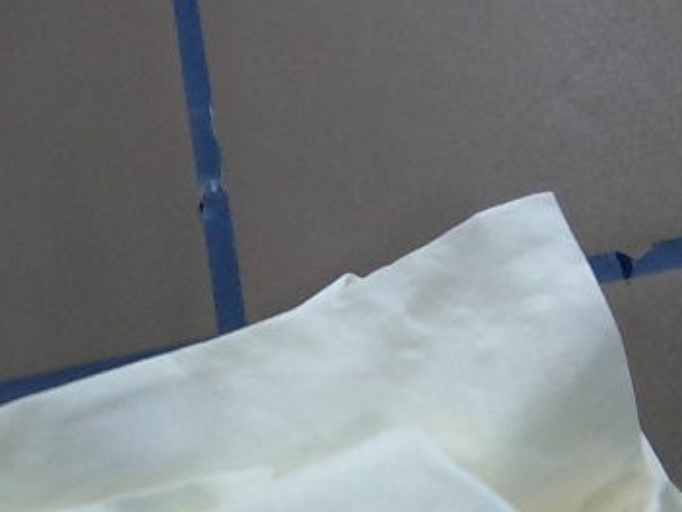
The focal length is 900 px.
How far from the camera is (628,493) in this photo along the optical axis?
0.816 feet

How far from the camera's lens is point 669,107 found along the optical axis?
0.30m

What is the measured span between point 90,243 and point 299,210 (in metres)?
0.07

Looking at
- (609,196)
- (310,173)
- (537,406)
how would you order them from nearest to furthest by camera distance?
(537,406) → (609,196) → (310,173)

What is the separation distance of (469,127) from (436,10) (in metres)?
0.05

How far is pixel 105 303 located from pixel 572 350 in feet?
0.51

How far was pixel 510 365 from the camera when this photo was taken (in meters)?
0.26

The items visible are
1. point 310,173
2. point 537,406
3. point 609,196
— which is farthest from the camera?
point 310,173

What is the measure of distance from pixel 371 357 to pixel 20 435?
108 mm

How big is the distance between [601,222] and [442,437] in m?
0.09

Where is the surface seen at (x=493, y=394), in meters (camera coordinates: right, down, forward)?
(0.043, 0.040, 0.257)

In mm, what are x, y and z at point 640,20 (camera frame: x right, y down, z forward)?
(106, -83, 316)

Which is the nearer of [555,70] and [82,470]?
[82,470]

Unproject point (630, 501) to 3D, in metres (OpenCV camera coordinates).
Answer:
(0.079, 0.067, 0.248)

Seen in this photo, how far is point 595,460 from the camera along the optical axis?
25.1cm

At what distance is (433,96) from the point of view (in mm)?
317

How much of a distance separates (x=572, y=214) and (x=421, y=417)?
8.7 cm

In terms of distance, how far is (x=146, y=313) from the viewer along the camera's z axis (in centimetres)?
30.0

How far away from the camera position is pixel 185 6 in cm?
35.0

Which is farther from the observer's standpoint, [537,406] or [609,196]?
[609,196]

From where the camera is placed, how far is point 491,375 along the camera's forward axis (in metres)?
0.26

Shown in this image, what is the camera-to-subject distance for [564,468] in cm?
25.1
